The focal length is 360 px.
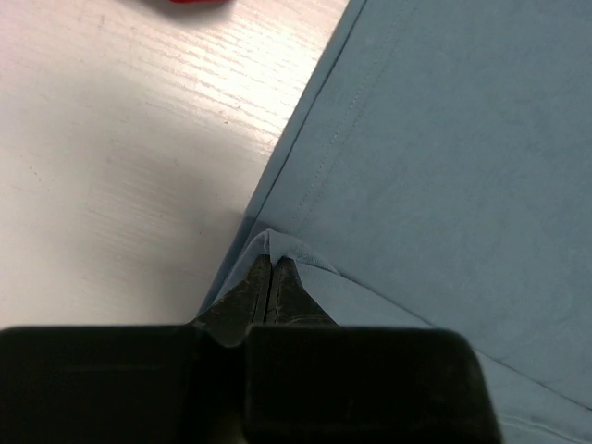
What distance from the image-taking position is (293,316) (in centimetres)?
8.5

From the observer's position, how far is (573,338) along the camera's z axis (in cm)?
23.9

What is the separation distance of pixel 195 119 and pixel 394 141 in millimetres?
99

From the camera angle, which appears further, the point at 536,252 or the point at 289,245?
the point at 536,252

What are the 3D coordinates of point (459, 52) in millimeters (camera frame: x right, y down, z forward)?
(85, -86, 180)

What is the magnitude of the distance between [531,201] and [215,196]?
0.585ft

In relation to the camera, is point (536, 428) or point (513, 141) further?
point (536, 428)

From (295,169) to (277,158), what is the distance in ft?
0.035

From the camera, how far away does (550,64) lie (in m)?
0.188

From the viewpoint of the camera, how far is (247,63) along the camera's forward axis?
167 millimetres

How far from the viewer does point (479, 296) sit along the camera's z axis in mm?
219

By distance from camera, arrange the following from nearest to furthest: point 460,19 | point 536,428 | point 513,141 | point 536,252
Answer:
1. point 460,19
2. point 513,141
3. point 536,252
4. point 536,428

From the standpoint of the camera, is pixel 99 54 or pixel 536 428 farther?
pixel 536 428

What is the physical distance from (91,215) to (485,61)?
210 mm

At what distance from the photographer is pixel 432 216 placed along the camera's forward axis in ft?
0.657

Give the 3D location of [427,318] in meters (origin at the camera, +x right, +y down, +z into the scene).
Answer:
(0.084, 0.056, 0.219)

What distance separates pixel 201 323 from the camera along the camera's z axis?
8.1 cm

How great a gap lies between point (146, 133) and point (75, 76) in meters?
0.037

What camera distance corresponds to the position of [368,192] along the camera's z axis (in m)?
0.191

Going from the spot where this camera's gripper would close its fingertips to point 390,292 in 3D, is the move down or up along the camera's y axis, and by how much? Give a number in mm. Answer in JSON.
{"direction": "down", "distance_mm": 22}

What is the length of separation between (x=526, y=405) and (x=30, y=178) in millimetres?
335

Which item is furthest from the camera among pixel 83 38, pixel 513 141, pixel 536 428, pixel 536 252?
pixel 536 428

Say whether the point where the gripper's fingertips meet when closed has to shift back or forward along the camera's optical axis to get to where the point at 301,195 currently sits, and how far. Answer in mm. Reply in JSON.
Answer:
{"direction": "forward", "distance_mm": 37}

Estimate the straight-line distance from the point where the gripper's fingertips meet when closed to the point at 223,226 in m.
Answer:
0.048

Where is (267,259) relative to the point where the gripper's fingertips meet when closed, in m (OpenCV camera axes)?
(-0.003, -0.004, -0.010)

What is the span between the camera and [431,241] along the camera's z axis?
20.4 cm

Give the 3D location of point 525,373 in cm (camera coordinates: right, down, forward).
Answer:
(15.9, 9.9, 24.2)
